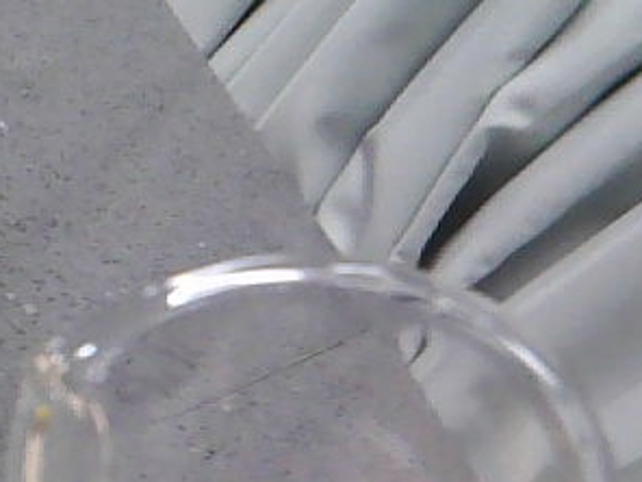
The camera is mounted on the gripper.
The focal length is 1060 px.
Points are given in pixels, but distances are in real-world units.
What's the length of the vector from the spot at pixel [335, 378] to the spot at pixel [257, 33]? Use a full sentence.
The spot at pixel [335, 378] and the spot at pixel [257, 33] sit about 55.7 centimetres from each other.
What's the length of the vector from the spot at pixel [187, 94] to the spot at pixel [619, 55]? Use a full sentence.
The spot at pixel [187, 94] and the spot at pixel [619, 55] sit about 24.3 centimetres from each other.
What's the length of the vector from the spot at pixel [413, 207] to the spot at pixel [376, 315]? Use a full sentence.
The spot at pixel [413, 207] and the spot at pixel [376, 315] sit about 48.8 centimetres from each other.
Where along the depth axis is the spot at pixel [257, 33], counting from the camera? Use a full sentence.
The estimated depth of the spot at pixel [257, 33] from the camera is 65.1 centimetres.
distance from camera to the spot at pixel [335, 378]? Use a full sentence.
Relative to the camera, the spot at pixel [335, 378] sits at a depth of 11.3 centimetres.
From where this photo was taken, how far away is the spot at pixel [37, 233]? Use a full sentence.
The spot at pixel [37, 233] lies at roughly 45.2 centimetres from the camera.
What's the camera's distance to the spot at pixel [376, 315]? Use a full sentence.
The spot at pixel [376, 315] is at a depth of 10.5 centimetres.
